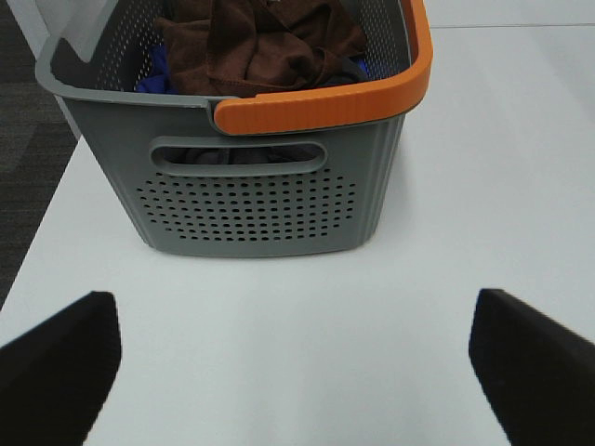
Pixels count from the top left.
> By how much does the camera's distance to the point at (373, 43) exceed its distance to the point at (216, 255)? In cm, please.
Roughly 7.7 cm.
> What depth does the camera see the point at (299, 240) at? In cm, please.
Roughly 40.3 cm.
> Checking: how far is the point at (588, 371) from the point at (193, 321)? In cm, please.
Roughly 34.6 cm.
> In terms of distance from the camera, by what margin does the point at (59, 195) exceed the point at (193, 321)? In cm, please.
Roughly 9.6 cm.
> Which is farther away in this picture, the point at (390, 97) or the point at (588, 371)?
The point at (390, 97).
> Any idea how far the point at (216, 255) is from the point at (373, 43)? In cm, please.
Roughly 28.1 cm.
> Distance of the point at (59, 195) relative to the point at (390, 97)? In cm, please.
Roughly 37.2 cm.
